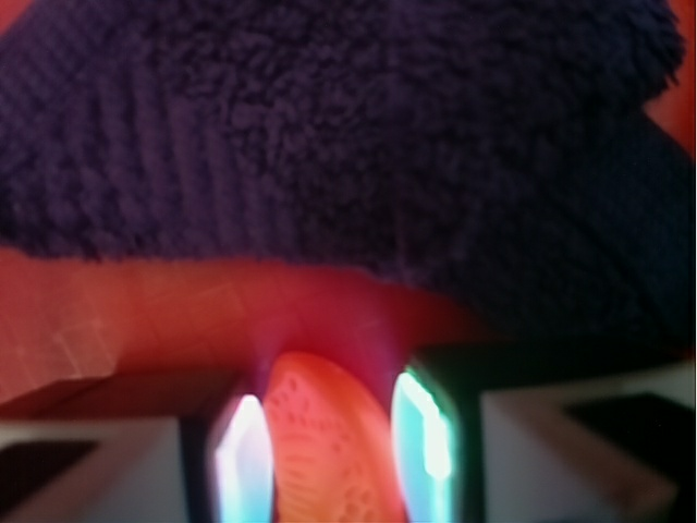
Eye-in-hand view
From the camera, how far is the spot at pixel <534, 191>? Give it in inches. around 2.3 inches
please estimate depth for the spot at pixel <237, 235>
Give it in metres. around 0.058 metres
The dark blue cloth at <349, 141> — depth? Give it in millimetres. around 56 millimetres
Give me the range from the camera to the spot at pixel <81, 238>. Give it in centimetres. around 5.7 centimetres
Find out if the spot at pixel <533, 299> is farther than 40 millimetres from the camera yes
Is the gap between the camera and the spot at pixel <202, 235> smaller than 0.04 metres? no
